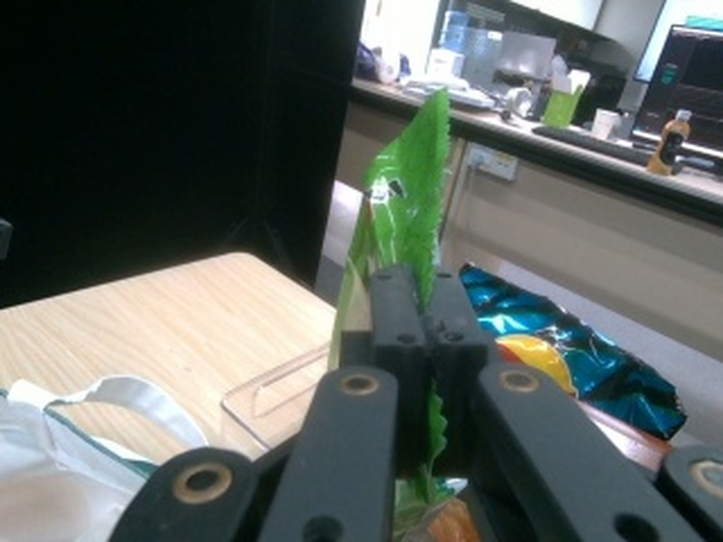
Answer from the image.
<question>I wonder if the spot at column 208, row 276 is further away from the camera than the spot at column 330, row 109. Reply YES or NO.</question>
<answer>NO</answer>
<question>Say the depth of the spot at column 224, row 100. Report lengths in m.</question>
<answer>1.40 meters</answer>
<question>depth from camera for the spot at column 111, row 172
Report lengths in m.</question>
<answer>1.21 meters</answer>
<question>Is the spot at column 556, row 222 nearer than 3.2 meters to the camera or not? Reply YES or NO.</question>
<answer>YES</answer>
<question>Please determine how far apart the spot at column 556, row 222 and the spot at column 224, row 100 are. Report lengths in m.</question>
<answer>1.04 meters</answer>
